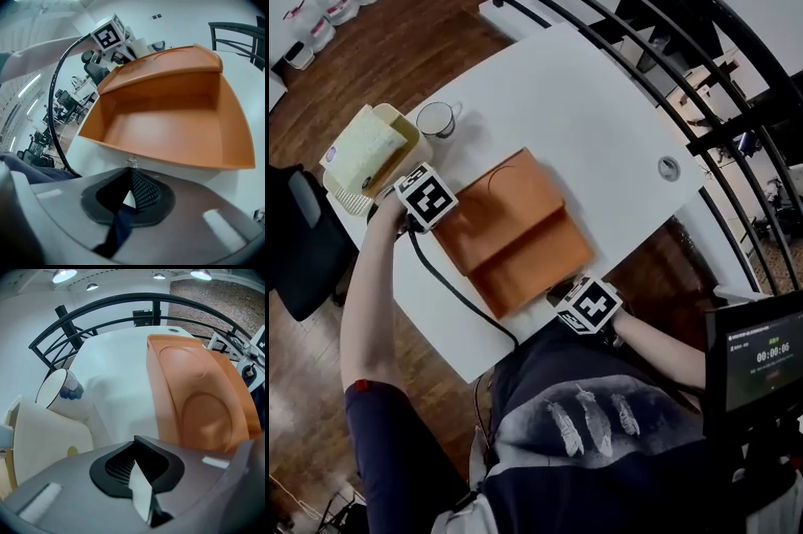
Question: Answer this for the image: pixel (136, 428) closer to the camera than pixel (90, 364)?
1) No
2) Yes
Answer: 2

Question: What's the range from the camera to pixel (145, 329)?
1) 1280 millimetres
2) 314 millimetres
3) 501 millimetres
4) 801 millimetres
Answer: 2

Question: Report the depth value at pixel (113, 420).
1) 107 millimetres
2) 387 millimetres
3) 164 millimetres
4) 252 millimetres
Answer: 3

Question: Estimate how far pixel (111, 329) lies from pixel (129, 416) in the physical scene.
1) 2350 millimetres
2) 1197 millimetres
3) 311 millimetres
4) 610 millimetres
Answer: 1

